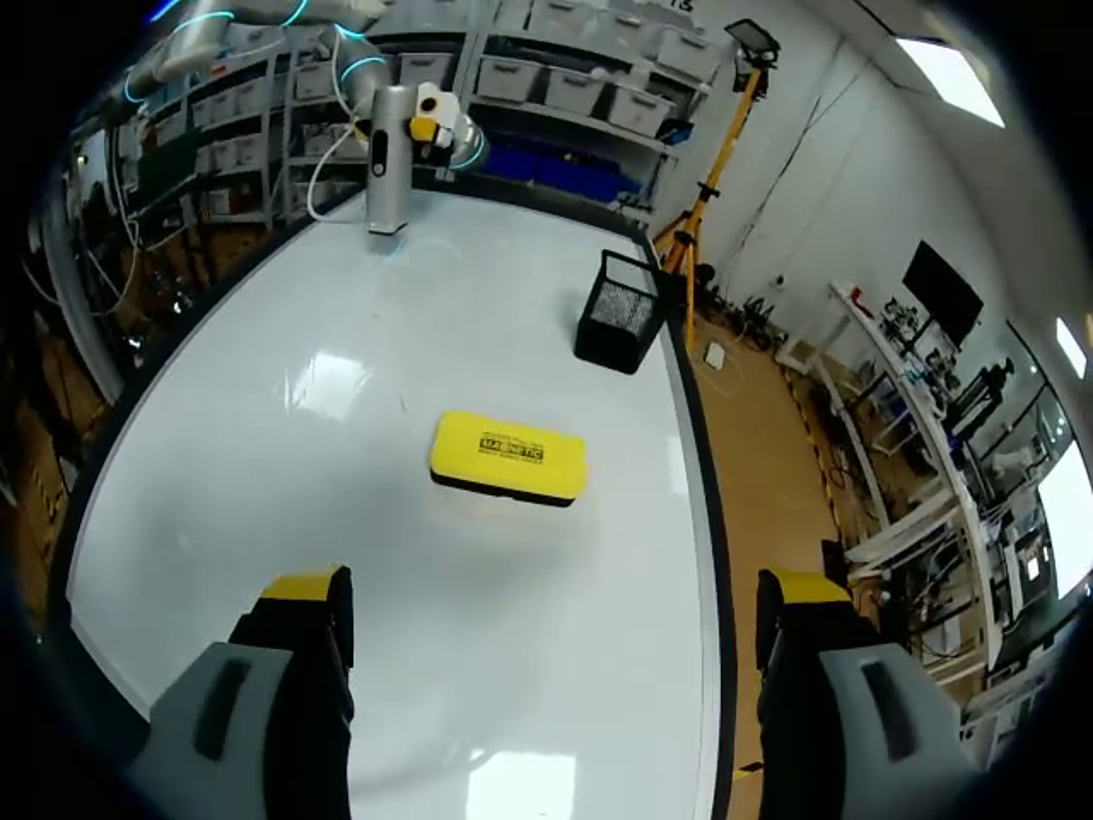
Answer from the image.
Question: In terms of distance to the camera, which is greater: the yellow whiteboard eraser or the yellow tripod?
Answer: yellow tripod

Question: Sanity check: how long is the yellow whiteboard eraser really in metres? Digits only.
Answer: 0.111

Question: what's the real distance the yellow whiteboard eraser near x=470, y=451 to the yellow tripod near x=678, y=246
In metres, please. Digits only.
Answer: 1.788

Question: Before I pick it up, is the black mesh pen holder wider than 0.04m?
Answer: Yep

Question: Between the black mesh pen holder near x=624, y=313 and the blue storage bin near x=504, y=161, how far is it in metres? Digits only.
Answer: 1.700

